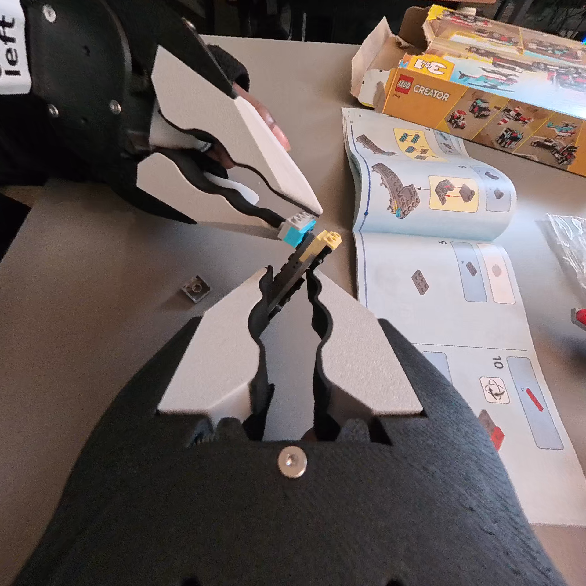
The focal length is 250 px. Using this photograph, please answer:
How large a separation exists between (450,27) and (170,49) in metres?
0.384

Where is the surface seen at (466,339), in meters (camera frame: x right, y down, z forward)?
(0.126, 0.034, 0.178)

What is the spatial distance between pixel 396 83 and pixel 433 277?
0.751ft

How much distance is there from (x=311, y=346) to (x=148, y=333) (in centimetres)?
11.3

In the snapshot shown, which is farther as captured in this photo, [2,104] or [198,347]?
[2,104]

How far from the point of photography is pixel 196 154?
163 mm

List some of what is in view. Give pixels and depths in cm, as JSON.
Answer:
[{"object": "open instruction booklet", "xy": [444, 285], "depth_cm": 19.3}, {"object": "blue block", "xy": [296, 234], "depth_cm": 12.9}, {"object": "grey table", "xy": [95, 317], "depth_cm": 17.2}, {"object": "dark plate assembly", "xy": [290, 276], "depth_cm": 13.3}]

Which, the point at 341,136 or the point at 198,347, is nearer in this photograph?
the point at 198,347

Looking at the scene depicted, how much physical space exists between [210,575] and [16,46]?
211 millimetres

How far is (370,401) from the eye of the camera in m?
0.067

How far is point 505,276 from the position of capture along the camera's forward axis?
197 mm

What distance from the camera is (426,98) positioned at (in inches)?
10.59

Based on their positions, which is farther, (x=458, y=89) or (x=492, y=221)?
(x=458, y=89)

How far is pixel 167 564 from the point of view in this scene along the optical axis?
0.038 metres

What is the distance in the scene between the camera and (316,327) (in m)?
0.111

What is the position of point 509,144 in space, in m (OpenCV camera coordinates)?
(0.239, -0.164, 0.271)

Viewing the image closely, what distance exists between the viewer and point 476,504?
0.048 m

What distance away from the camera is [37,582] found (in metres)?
0.039
